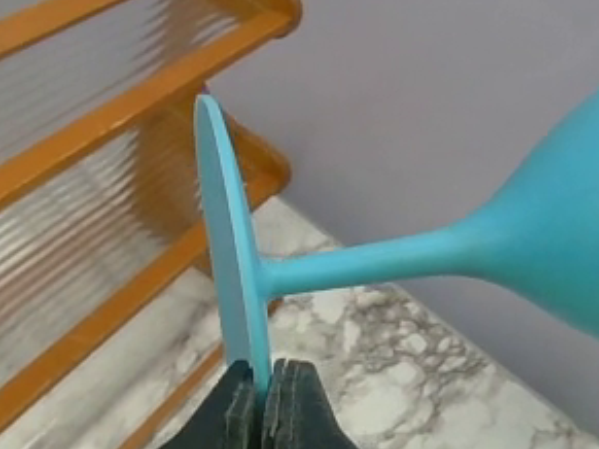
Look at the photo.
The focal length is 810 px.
<question>What's the straight distance from the surface at (338,139) over to the surface at (167,7)?
[A] 177 mm
[B] 290 mm</question>
<answer>[B] 290 mm</answer>
<question>How far away does the surface at (48,270) sit from the point where this was shot?
[A] 283 mm
[B] 176 mm
[C] 731 mm
[D] 454 mm</question>
<answer>[C] 731 mm</answer>
<question>Which is closest to the camera between the surface at (338,139) and the surface at (229,13)?
[A] the surface at (229,13)
[B] the surface at (338,139)</question>
<answer>[A] the surface at (229,13)</answer>
<question>Could you tell me how far apart the surface at (48,270) and the surface at (466,182) really are?
[A] 769 mm
[B] 406 mm</question>
<answer>[B] 406 mm</answer>
<question>I want to know how far the surface at (124,342) is from the surface at (83,60).
[A] 831 mm
[B] 1485 mm
[C] 465 mm
[D] 260 mm</question>
<answer>[D] 260 mm</answer>
<question>Between the surface at (167,7) and the surface at (466,182), which is further from where the shot was taken?
[A] the surface at (466,182)
[B] the surface at (167,7)</question>
<answer>[A] the surface at (466,182)</answer>
<question>The surface at (83,60) or the surface at (124,342), farther from camera?
[A] the surface at (124,342)
[B] the surface at (83,60)</question>
<answer>[A] the surface at (124,342)</answer>
